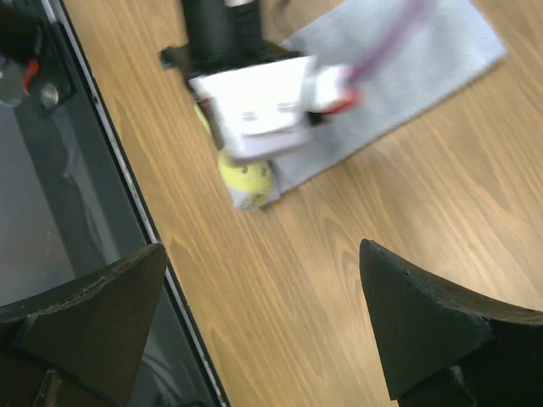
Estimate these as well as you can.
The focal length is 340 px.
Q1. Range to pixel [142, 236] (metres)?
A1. 0.397 metres.

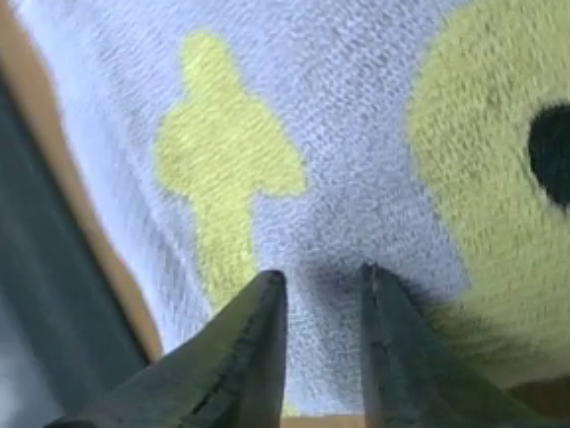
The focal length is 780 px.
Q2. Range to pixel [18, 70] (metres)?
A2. 0.250 metres.

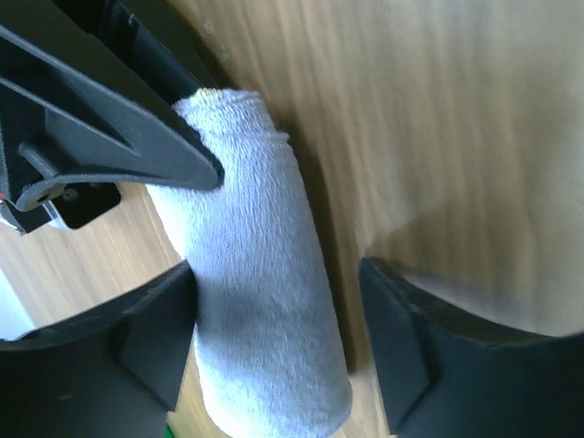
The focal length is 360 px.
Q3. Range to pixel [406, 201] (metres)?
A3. 0.129 metres.

